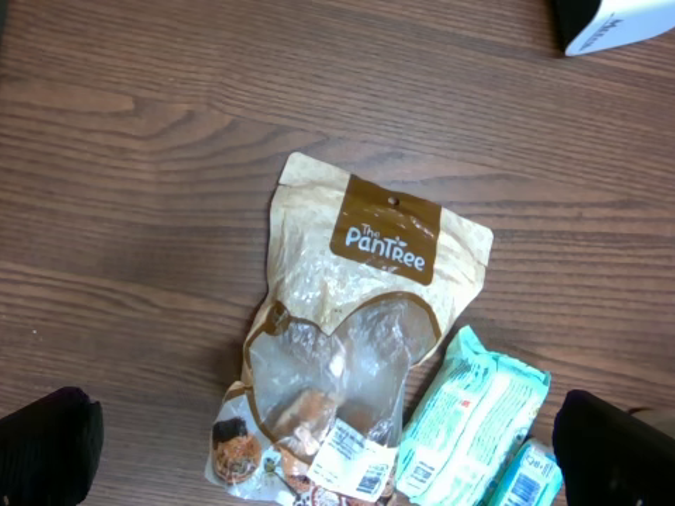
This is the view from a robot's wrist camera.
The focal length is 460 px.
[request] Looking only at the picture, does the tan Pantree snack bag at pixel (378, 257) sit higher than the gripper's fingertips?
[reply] Yep.
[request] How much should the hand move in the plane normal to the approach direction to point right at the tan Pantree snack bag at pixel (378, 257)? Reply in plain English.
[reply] The alignment correction needed for the tan Pantree snack bag at pixel (378, 257) in the end effector's frame is 4.1 centimetres right and 5.5 centimetres down.
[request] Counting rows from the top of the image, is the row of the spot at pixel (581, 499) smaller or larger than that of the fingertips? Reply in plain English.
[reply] The row number is larger for the spot at pixel (581, 499).
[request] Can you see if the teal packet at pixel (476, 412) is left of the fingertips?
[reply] nope
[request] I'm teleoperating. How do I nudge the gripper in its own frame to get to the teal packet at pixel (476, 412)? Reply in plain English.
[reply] Measured from the fingertips in gripper coordinates, the teal packet at pixel (476, 412) lies 10.8 centimetres right, 15.5 centimetres down and 15.5 centimetres forward.
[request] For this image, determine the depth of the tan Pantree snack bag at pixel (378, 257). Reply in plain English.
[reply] The camera's distance to the tan Pantree snack bag comes out to 28.5 centimetres.
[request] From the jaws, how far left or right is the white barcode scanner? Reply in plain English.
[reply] The off-center distance of the white barcode scanner from the gripper centerline is 18.2 centimetres right.
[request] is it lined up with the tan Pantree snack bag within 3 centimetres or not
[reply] nope
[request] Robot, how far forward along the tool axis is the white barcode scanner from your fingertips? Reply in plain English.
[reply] The remaining forward travel before the fingers are even with the white barcode scanner is 25.2 centimetres.
